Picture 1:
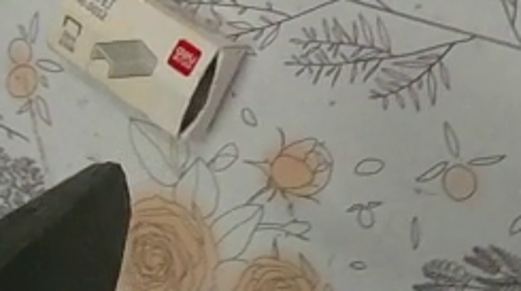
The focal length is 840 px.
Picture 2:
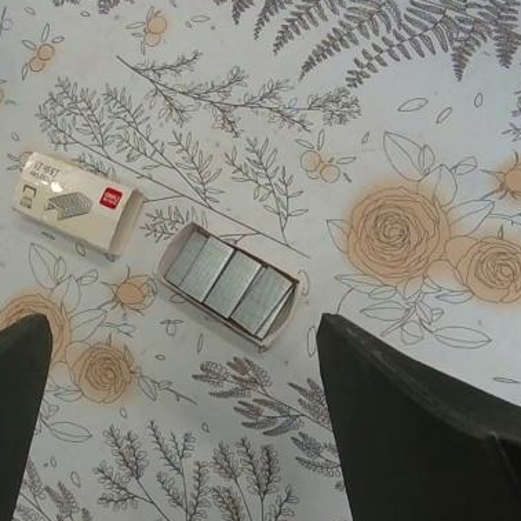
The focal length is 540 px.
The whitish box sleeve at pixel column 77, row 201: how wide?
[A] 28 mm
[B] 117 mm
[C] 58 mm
[A] 28 mm
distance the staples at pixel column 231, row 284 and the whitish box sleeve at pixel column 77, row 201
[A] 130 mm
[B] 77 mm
[B] 77 mm
